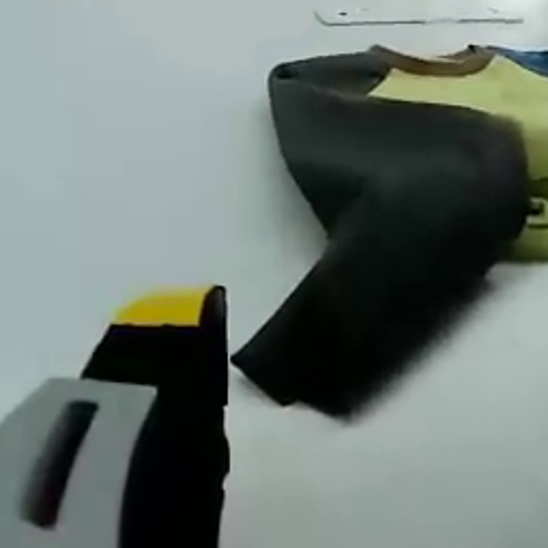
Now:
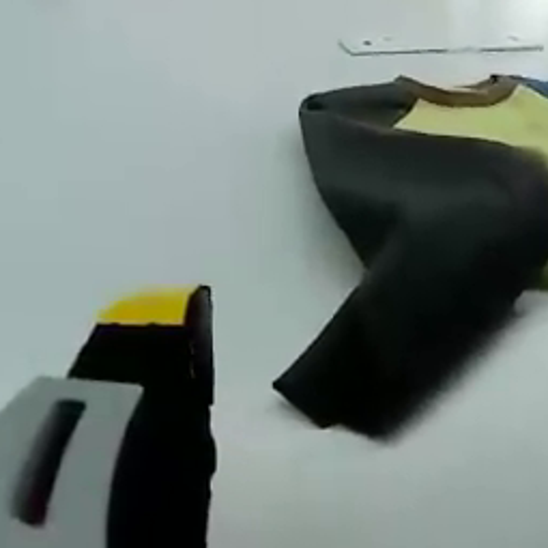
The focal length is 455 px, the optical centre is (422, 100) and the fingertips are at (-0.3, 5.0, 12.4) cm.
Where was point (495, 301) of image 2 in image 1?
[467, 273]
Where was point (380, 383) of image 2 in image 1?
[347, 356]
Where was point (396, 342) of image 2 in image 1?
[362, 315]
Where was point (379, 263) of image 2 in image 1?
[341, 235]
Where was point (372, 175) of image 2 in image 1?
[342, 145]
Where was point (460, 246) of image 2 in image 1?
[431, 216]
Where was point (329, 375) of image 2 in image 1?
[290, 349]
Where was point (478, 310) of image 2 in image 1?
[451, 281]
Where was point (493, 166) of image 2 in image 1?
[464, 134]
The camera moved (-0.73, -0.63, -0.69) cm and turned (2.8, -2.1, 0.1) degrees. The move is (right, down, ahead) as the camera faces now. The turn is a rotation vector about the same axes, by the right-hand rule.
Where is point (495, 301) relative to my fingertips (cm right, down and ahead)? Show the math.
Same point in image 1: (467, 273)
Lens distortion: too large to triangulate
Depth ≈ 18.7 cm
Right of the camera ≈ 3.3 cm
Down from the camera ≈ 9.0 cm
From the fingertips = (right, down, depth) - fingertips = (3.3, 9.0, 18.7) - (-0.3, 5.0, 12.4) = (3.6, 4.0, 6.3) cm
If I closed now, would that point be between the fingertips? no
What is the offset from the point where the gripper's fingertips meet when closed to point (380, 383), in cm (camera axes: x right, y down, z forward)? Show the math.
Same point in image 1: (347, 356)
Lens distortion: too large to triangulate
Depth ≈ 15.2 cm
Right of the camera ≈ -1.6 cm
Down from the camera ≈ 11.0 cm
From the fingertips = (right, down, depth) - fingertips = (-1.6, 11.0, 15.2) - (-0.3, 5.0, 12.4) = (-1.3, 6.0, 2.8) cm
If I closed now, would that point be between the fingertips? no
